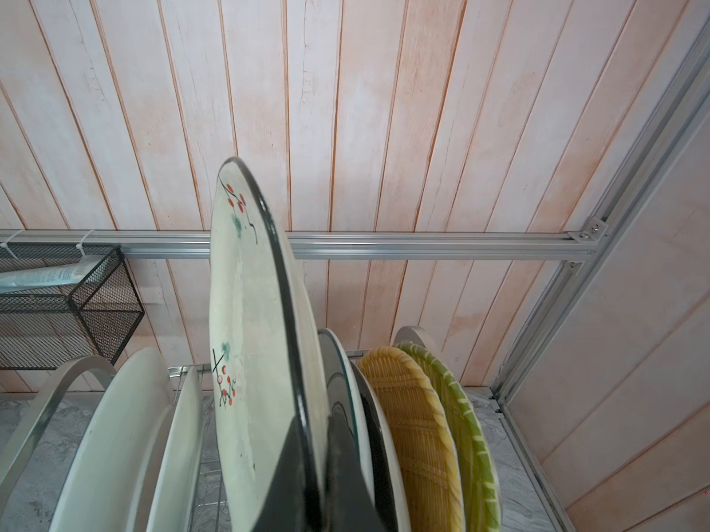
[INFO] distant one of the spot at 287,459, the spot at 231,487: The spot at 231,487.
[INFO] the spot at 540,127 z-depth: 44.1 cm.
[INFO] measured depth of the spot at 573,368: 62.3 cm.
[INFO] more distant of the spot at 143,354 / the spot at 198,134: The spot at 198,134.
[INFO] distance camera to the spot at 36,40: 31.7 cm.
